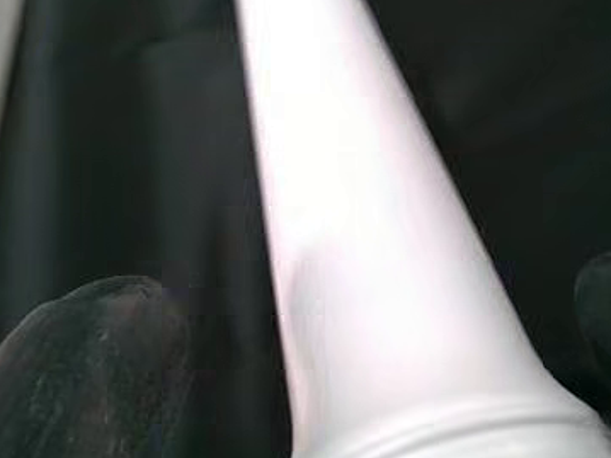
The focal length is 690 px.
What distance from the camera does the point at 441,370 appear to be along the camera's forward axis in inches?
3.49

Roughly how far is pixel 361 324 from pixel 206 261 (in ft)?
0.216

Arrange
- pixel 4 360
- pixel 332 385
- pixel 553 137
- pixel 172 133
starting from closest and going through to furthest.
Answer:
1. pixel 4 360
2. pixel 332 385
3. pixel 553 137
4. pixel 172 133

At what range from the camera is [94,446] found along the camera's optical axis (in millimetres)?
71

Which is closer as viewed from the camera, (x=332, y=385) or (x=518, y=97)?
(x=332, y=385)

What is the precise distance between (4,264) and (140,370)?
117 millimetres

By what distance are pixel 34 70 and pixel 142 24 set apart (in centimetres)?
4.2

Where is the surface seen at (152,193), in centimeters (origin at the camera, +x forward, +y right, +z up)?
(18.1, -4.0, 0.9)

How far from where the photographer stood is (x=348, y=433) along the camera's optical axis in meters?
0.086

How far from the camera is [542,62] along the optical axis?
0.167 meters

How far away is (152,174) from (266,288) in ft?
0.184

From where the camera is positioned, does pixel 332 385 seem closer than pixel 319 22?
Yes

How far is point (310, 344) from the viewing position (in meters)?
0.105

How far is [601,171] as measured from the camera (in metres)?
0.139

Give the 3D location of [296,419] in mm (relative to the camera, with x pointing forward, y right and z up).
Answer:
(103, -1, -28)

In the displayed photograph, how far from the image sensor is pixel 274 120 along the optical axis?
146 mm

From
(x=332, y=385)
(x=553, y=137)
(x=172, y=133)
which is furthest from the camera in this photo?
(x=172, y=133)

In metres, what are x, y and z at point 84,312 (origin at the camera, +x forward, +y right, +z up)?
(0.076, -0.024, -0.009)

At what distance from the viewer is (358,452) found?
82mm

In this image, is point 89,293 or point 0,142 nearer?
point 89,293

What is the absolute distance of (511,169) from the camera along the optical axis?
149mm

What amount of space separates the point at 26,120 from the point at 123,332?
0.169 meters
